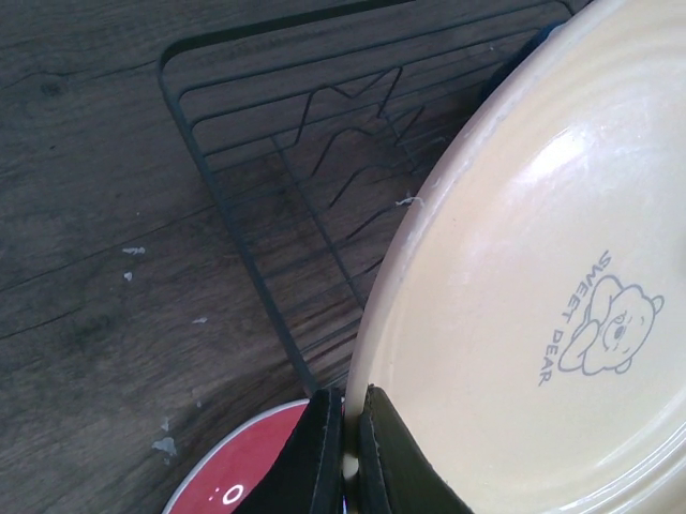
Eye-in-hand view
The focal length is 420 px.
- Determine whether pixel x=596, y=161 or pixel x=396, y=170 is closer to the camera. Answer in JSON.
- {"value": "pixel x=596, y=161"}
- I'm wondering how far pixel x=219, y=261 is from pixel x=596, y=161. Measure in cm. No need to be exact. Answer in JSON.
- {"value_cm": 27}
- Tell me by how much pixel x=219, y=261 is farther from the camera than pixel x=624, y=212. Measure in cm. No need to be exact. Answer in JSON.
- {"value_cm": 20}
- How much is the distance from pixel x=247, y=477 to pixel x=396, y=170? Measure in cm. No need to be exact. Answer in JSON.
- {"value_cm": 28}
- How much distance separates the camera from pixel x=147, y=458? Measure in cm. No need to be exact. Answer in JSON.
- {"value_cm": 28}
- Depth of pixel x=194, y=458 from the viewer? Measure in cm. No need to be exact. Answer in JSON.
- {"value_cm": 29}
- Quick one: depth of pixel x=247, y=477? Measure in cm. No need to be exact. Answer in JSON.
- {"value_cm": 27}
